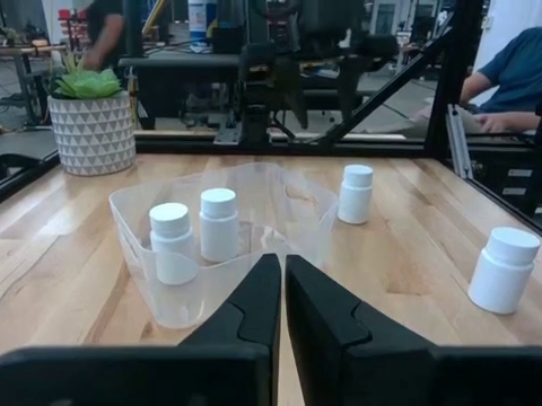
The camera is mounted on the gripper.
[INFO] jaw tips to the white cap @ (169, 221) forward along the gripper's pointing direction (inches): 7.9
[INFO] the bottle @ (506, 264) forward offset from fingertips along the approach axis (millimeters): 181
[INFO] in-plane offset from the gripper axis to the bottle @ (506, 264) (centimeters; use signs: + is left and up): (-21.1, -9.8)
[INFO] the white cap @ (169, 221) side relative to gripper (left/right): left
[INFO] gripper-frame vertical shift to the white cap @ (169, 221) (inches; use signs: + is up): -2.6
